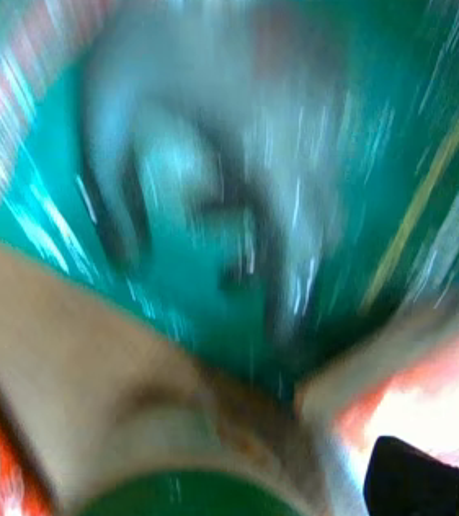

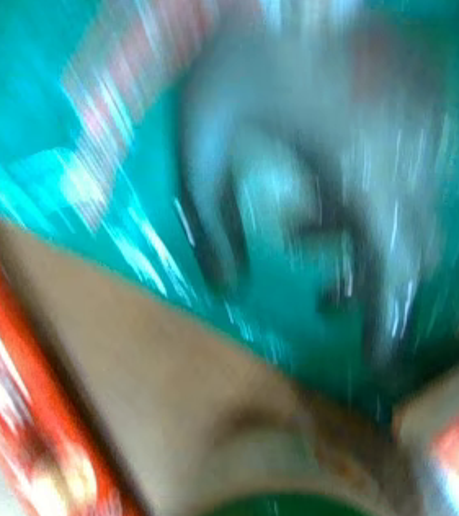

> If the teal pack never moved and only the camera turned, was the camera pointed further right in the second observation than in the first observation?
no
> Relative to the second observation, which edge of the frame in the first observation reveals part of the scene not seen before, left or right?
right
